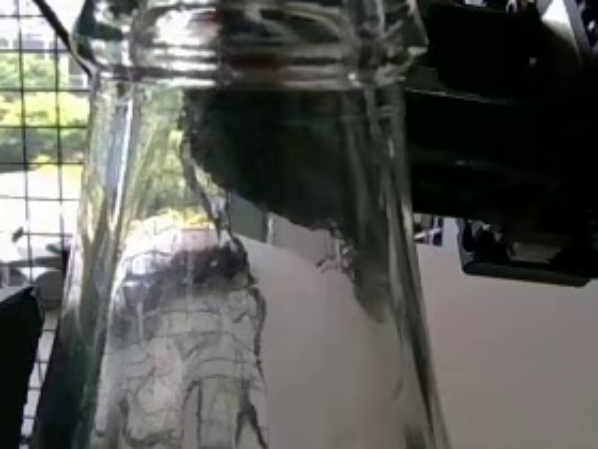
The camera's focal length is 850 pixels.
### In the actual world, the spot at pixel column 289, row 82 is how far from the spot at pixel column 129, row 60?
A) 3.2cm B) 1.6cm
B

### Calculate the distance from the spot at pixel column 7, row 362 to the spot at pixel column 103, row 152.
A) 2.4cm B) 1.4cm
A

### Give me the range from the camera to the spot at pixel column 159, row 97.
A) 4.6cm B) 14.1cm C) 2.6cm D) 8.1cm
D

### Is the spot at pixel column 116, row 97 at less than 5cm from the camera?
A) Yes B) No
B

### If you stretched a string from the spot at pixel column 133, row 86 straight to the spot at pixel column 116, row 97, how long would it be? (in cm)
0.3cm.

